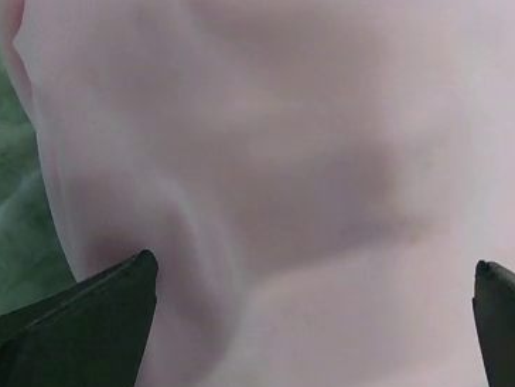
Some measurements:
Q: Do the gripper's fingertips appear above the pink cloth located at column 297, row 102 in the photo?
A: no
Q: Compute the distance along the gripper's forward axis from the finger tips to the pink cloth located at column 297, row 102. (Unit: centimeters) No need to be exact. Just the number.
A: 5
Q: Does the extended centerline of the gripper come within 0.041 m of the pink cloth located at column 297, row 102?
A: yes
